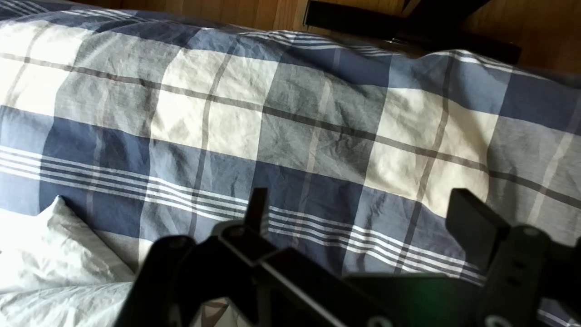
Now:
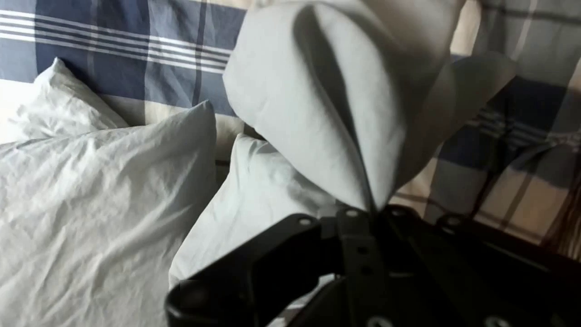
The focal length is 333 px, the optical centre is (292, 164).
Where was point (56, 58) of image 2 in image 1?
[57, 196]
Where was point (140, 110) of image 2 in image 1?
[134, 247]
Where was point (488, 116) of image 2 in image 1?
hidden
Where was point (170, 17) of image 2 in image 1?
[170, 163]
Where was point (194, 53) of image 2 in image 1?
[190, 198]
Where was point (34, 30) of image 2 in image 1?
[39, 170]
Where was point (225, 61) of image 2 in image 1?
[220, 206]
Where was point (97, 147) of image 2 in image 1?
[76, 320]
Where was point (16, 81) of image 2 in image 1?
[18, 213]
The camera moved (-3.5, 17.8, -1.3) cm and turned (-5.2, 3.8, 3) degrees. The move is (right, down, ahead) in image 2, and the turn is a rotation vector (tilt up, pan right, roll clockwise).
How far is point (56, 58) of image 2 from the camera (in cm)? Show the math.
In image 1: (57, 196)
Lens distortion: small
With the camera's turn undone = (57, 196) rotated by (5.2, -3.8, -3) degrees = (25, 180)
Disparity in y = 180 − 58 = 122 px
Pixels from centre = 180 − 164 = 16 px
Depth = (focal length × move down − pixels from centre × move ahead) ÷ disparity = (333 × 17.8 − 16 × (-1.3)) ÷ 122 = (5927.4 − (-20.8)) ÷ 122 = 5948.2 ÷ 122 = 48.8 cm
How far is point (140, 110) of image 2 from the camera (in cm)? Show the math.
In image 1: (134, 247)
Lens distortion: small
With the camera's turn undone = (134, 247) rotated by (5.2, -3.8, -3) degrees = (113, 227)
Disparity in y = 227 − 110 = 117 px
Pixels from centre = 227 − 164 = 63 px
Depth = (focal length × move down − pixels from centre × move ahead) ÷ disparity = (333 × 17.8 − 63 × (-1.3)) ÷ 117 = (5927.4 − (-81.9)) ÷ 117 = 6009.3 ÷ 117 = 51.4 cm
